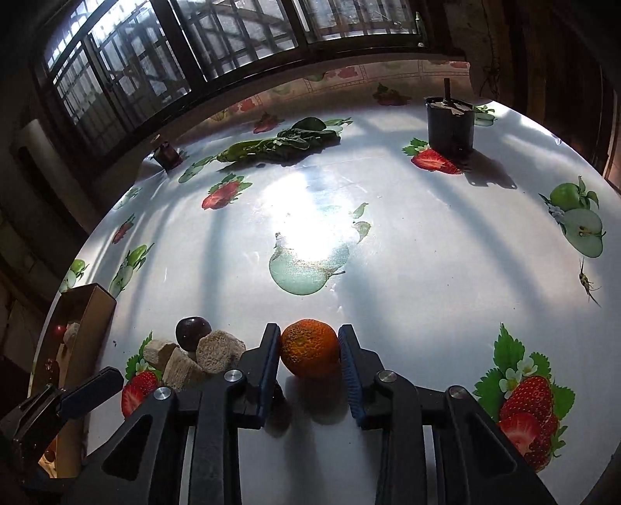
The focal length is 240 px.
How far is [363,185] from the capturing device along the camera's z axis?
216 millimetres

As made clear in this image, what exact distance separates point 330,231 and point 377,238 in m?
0.04

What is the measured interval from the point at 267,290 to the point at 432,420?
13.5 centimetres

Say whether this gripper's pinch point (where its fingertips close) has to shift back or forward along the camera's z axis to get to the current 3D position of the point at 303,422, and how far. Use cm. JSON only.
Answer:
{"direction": "back", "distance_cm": 2.0}

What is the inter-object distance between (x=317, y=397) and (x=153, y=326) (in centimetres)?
16.2

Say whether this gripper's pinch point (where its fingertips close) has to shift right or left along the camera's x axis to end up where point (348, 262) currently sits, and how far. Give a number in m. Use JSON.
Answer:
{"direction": "right", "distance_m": 0.028}

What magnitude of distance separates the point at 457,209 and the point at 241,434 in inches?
8.88

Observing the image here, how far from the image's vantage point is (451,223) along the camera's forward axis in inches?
6.26

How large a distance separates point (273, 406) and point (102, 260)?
433 mm

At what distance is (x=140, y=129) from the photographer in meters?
1.13

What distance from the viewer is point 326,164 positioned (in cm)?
25.9

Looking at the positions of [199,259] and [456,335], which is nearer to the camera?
[456,335]

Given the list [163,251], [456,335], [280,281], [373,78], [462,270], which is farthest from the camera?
[373,78]

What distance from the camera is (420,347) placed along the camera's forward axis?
4.55 inches

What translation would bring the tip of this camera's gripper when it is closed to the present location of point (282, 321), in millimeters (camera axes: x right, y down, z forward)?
(-17, -2, 22)

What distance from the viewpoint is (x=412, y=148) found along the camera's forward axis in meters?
0.24

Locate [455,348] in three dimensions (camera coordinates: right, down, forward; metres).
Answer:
(0.082, 0.044, 0.108)

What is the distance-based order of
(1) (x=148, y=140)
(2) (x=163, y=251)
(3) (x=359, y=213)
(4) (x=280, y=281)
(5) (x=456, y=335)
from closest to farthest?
1. (5) (x=456, y=335)
2. (4) (x=280, y=281)
3. (3) (x=359, y=213)
4. (2) (x=163, y=251)
5. (1) (x=148, y=140)

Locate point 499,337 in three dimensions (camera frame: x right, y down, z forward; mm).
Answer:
(111, 40, 100)

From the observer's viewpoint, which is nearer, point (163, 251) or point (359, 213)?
point (359, 213)

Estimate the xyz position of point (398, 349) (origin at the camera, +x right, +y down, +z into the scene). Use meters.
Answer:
(0.050, 0.045, 0.119)

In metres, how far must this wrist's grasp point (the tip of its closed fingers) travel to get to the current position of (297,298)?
0.04

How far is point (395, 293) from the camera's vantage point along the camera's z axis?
0.14 metres

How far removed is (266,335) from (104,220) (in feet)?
1.96

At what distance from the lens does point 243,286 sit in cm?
18.0

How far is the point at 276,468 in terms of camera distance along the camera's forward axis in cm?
9.4

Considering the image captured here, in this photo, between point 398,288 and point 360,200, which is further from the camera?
point 360,200
